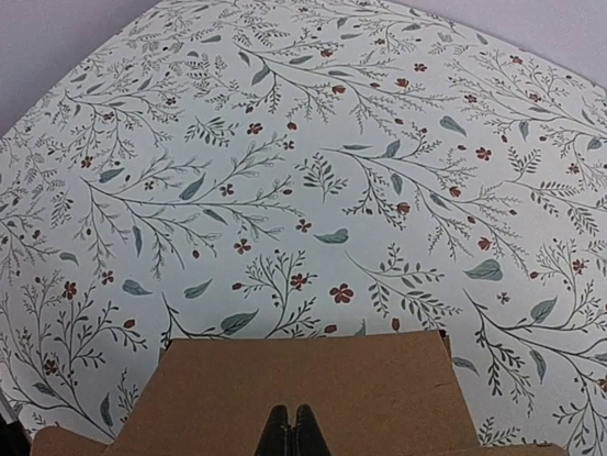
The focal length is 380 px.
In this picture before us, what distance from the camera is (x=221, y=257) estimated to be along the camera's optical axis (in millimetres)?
312

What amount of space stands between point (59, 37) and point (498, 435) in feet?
2.60

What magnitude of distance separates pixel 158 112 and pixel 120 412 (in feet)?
1.09

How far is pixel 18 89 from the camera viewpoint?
474mm

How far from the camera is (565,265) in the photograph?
0.903 ft

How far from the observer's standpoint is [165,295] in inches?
11.80

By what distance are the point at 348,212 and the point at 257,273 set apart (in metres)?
0.09

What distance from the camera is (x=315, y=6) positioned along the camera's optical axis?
501 millimetres

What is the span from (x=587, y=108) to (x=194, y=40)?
54.7 cm

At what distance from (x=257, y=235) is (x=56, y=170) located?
0.29 m

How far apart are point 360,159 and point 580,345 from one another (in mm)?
260

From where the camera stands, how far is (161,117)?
1.345 ft

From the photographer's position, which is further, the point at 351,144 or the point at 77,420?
the point at 351,144

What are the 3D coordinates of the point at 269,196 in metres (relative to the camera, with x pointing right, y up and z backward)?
(-0.031, 0.029, -0.338)

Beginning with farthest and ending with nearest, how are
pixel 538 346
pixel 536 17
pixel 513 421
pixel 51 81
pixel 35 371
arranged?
1. pixel 51 81
2. pixel 536 17
3. pixel 35 371
4. pixel 538 346
5. pixel 513 421

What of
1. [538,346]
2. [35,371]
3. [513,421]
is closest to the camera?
[513,421]

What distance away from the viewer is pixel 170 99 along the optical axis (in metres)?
0.42

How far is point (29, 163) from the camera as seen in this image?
407 millimetres

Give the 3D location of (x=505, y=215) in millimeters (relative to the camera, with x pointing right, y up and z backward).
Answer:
(182, 11, -305)

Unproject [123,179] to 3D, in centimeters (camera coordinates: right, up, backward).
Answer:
(-19.3, 5.2, -36.8)

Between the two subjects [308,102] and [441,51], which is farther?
[441,51]

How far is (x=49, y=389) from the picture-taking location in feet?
0.86
